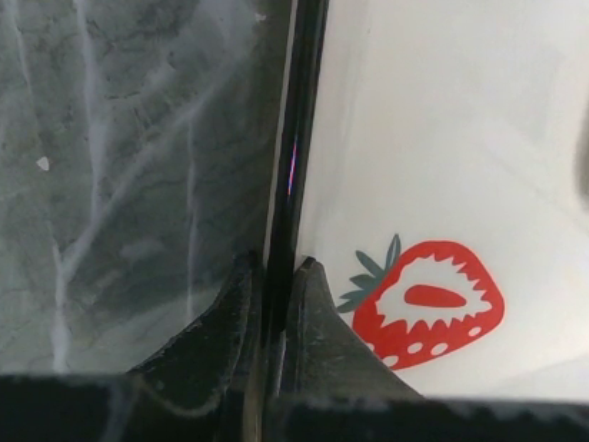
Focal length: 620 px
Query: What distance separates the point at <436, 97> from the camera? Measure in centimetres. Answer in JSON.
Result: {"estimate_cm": 15.1}
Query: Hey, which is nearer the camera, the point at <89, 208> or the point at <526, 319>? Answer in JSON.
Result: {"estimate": "point at <89, 208>"}
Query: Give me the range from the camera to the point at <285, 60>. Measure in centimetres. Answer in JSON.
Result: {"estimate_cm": 13.3}
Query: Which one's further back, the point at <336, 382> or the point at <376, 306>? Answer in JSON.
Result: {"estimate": "point at <376, 306>"}
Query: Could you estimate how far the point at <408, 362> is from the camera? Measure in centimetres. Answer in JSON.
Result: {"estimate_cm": 19.4}
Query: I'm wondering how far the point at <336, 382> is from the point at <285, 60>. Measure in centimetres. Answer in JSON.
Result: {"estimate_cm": 7.8}
